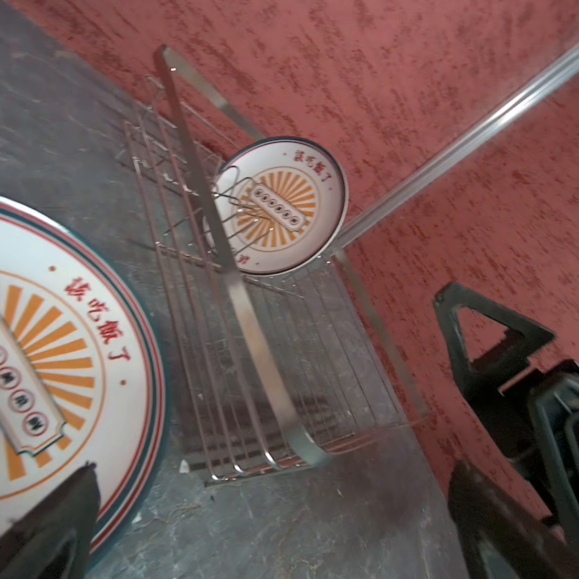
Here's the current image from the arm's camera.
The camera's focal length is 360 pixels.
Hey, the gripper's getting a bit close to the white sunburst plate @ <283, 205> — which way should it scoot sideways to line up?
right

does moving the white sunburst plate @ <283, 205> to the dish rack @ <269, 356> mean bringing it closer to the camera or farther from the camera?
closer

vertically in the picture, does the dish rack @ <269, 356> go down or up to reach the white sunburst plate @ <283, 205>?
up

